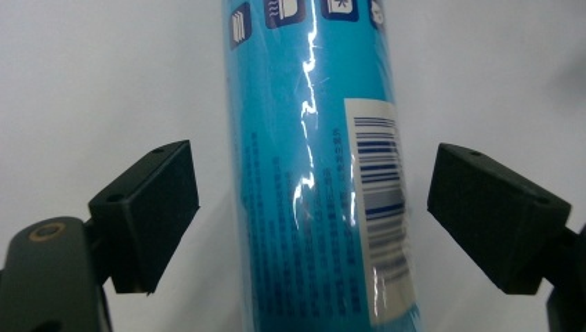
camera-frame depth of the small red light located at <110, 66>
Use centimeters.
No small red light visible.

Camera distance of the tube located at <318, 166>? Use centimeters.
8.0

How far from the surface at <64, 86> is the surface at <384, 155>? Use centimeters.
15.8

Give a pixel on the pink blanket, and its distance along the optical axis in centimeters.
No pink blanket in view.

